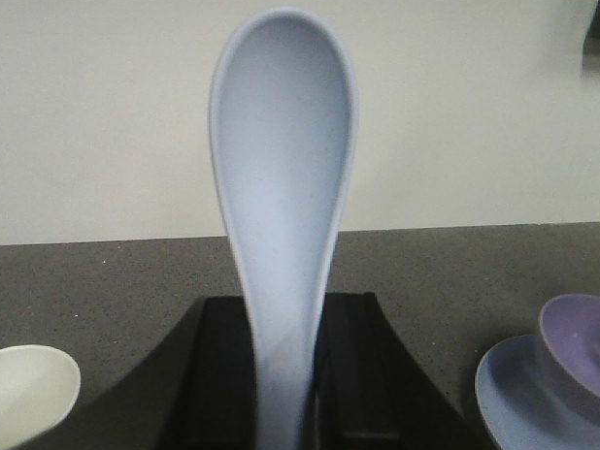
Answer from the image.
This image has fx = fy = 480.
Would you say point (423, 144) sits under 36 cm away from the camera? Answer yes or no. no
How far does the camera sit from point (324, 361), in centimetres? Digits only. 9.0
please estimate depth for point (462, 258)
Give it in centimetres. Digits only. 73.1
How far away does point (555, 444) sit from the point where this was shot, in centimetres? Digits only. 45.1
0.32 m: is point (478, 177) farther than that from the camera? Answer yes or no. yes
